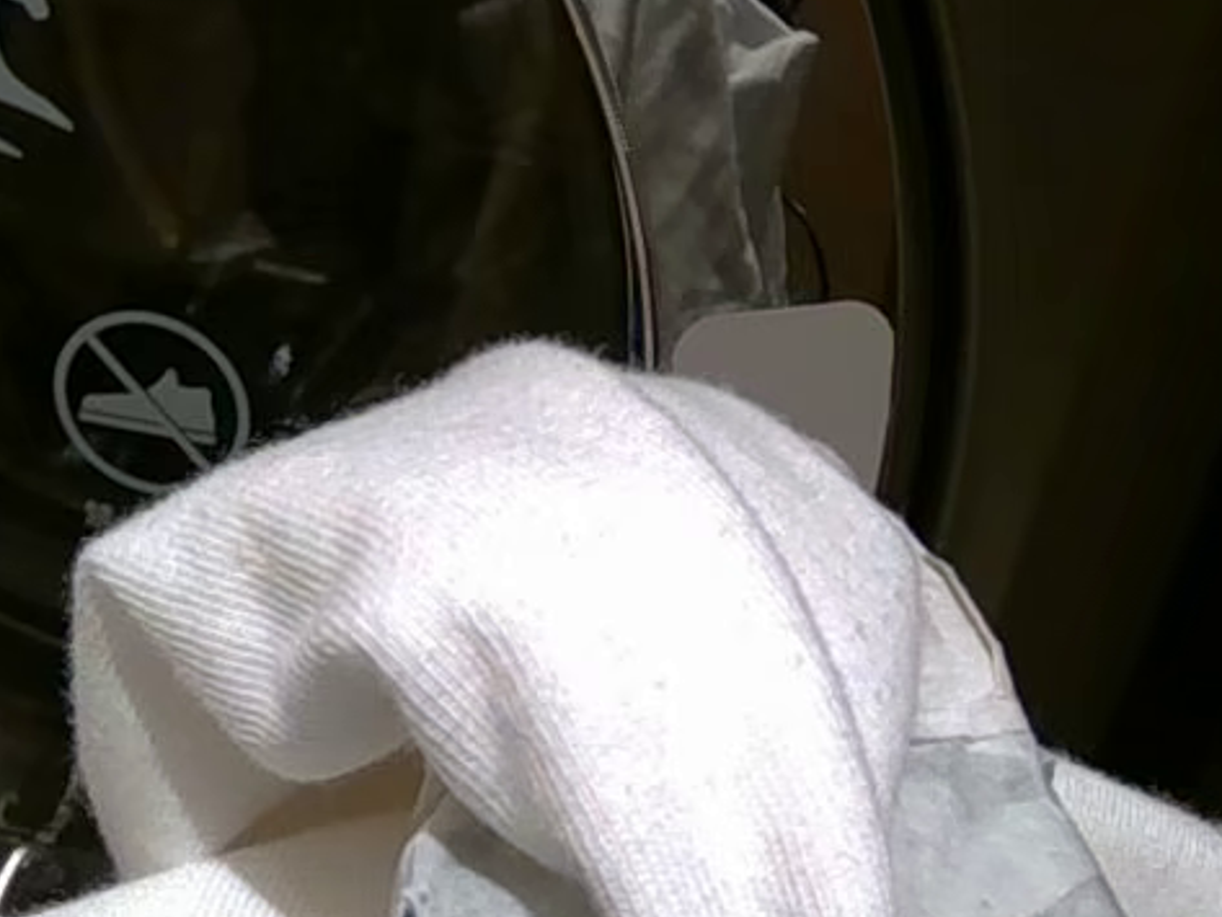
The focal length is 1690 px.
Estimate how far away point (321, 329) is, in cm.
41.6
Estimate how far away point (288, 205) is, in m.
0.40
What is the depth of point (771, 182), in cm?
36.2
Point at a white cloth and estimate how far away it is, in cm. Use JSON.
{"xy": [701, 52], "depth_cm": 35.0}
